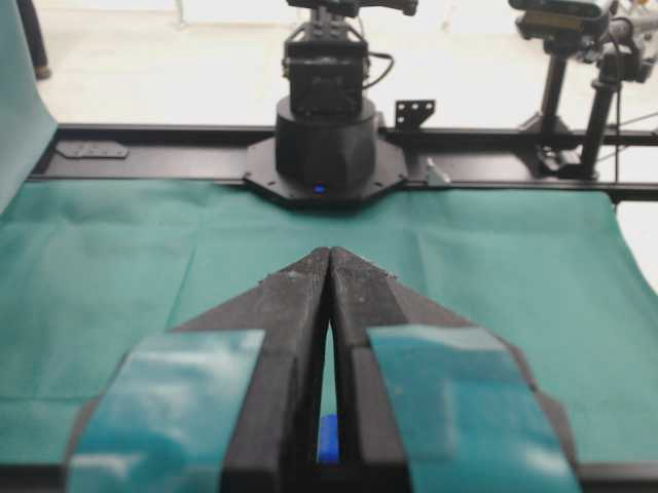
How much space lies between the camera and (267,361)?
0.303ft

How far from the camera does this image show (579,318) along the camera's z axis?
1.890 feet

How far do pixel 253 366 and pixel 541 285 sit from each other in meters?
0.571

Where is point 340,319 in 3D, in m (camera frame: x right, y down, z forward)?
(0.004, 0.014, 0.120)

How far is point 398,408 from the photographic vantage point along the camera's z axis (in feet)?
0.290

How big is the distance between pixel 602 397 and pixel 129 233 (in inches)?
18.72

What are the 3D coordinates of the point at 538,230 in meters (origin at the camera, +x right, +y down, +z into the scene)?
(0.236, -0.014, 0.700)

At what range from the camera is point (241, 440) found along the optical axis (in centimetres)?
8.4

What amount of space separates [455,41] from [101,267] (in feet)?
10.643

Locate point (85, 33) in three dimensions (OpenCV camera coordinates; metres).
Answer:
(-1.361, -1.233, 3.825)

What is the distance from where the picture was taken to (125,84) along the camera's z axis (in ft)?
10.202

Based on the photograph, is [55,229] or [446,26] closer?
[55,229]

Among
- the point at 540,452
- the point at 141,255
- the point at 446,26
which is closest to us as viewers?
the point at 540,452

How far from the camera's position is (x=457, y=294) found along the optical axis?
60.5 cm

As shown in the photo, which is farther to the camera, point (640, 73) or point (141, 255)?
point (640, 73)

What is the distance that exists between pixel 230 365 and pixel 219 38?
3.892 m

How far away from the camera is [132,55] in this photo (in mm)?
3476

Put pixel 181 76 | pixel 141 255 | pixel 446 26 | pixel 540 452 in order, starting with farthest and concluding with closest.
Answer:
1. pixel 446 26
2. pixel 181 76
3. pixel 141 255
4. pixel 540 452

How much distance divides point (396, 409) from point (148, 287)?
0.551 meters

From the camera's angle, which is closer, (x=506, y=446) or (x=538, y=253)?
(x=506, y=446)

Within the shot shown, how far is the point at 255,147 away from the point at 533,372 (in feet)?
1.484

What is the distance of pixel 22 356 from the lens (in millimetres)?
530

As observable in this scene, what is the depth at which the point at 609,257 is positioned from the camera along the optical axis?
25.94 inches
